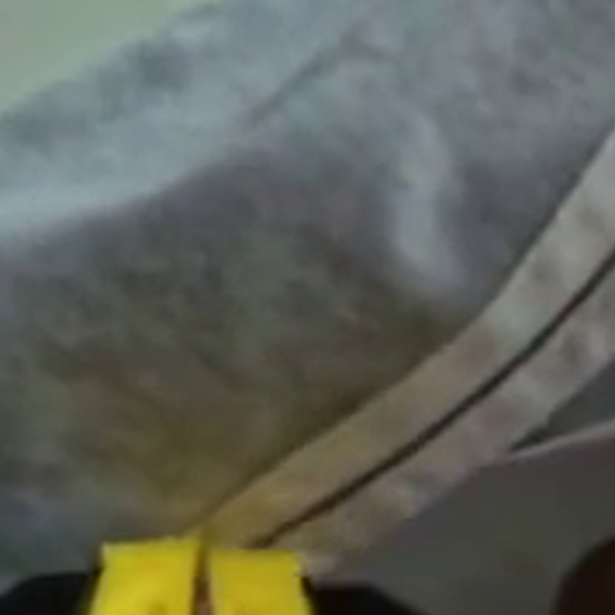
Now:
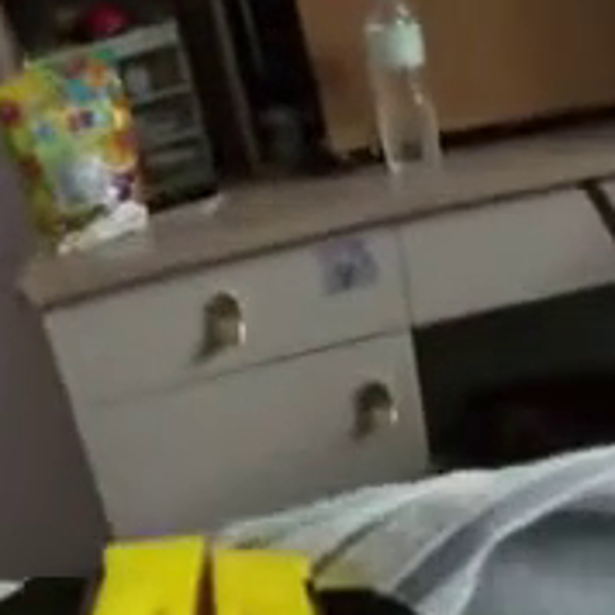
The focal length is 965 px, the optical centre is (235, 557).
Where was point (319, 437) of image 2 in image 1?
hidden
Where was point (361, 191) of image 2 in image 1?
out of view
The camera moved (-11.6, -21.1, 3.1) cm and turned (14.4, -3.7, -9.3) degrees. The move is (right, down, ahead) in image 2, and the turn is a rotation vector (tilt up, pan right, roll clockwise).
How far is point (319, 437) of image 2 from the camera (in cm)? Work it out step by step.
Match in image 1: hidden, so can't triangulate
Depth ≈ 110.9 cm
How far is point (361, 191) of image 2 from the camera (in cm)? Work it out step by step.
Match in image 1: out of view, so can't triangulate
Depth ≈ 102.9 cm
